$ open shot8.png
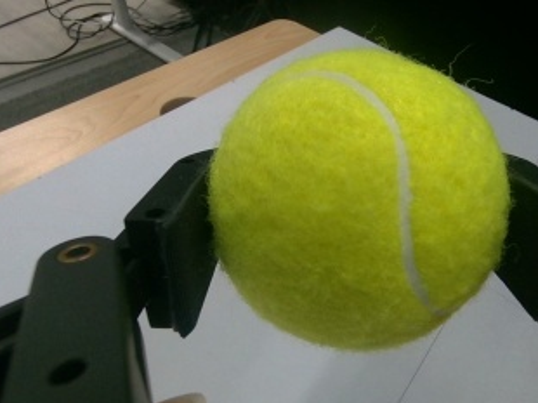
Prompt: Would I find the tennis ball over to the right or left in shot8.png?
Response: right

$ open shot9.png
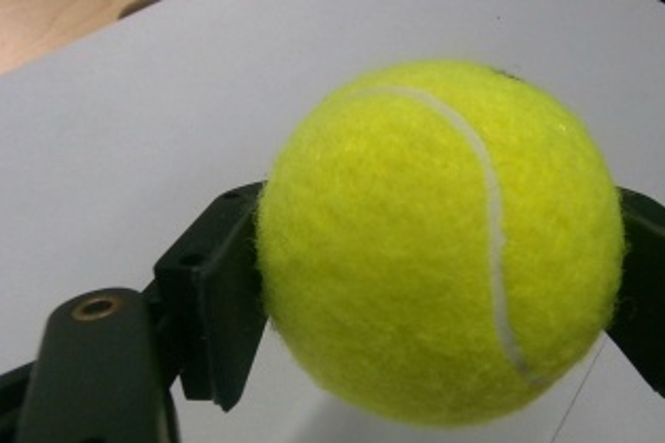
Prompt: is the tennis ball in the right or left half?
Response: right

